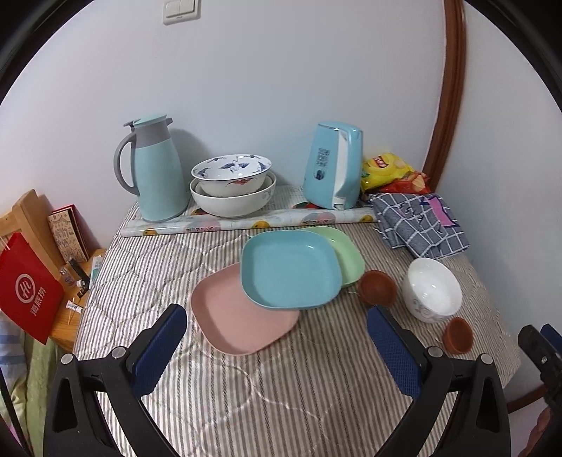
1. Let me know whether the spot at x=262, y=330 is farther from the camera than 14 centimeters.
Yes
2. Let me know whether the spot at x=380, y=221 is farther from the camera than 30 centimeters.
Yes
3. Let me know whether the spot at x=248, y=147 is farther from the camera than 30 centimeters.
Yes
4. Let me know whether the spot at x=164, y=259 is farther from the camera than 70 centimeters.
No
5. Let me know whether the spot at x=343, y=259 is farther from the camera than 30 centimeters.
Yes
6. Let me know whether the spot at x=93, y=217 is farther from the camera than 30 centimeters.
Yes
